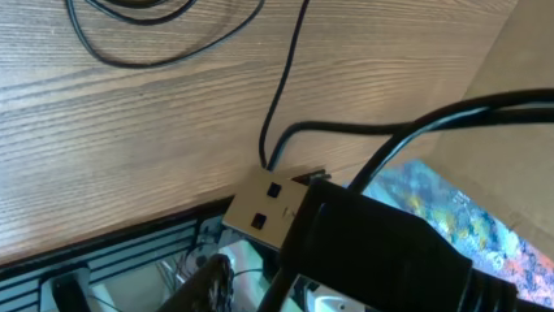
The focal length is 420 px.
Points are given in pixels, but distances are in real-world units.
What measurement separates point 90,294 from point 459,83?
743mm

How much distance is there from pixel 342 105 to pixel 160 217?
294 mm

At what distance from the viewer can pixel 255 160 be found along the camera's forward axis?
0.57m

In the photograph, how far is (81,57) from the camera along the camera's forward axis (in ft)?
1.10

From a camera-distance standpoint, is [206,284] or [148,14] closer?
[206,284]

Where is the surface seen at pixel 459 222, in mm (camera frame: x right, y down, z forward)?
(436, 159, 993)

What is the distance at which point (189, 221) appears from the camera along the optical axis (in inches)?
20.89

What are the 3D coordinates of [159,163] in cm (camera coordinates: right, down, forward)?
(-12.5, 0.7, 46.0)

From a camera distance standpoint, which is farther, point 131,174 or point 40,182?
point 131,174

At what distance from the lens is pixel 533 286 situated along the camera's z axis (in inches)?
34.92

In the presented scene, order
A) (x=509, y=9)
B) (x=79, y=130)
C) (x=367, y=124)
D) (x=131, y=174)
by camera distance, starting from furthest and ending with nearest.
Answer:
(x=509, y=9) → (x=367, y=124) → (x=131, y=174) → (x=79, y=130)

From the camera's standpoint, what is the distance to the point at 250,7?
40.1 cm

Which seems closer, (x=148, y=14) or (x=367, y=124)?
(x=148, y=14)

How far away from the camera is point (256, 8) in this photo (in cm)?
40.7

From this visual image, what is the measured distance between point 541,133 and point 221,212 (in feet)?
2.14

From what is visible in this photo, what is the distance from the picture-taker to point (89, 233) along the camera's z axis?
463 millimetres

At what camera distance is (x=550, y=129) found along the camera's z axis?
0.79 meters

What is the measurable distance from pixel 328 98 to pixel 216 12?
24.0 cm

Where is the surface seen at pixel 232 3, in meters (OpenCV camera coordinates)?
(-0.041, -0.142, 0.386)

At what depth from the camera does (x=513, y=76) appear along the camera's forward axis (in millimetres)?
818

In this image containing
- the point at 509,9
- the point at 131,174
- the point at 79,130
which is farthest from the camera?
the point at 509,9

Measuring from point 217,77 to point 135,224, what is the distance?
19.8cm

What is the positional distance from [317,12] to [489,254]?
0.76m
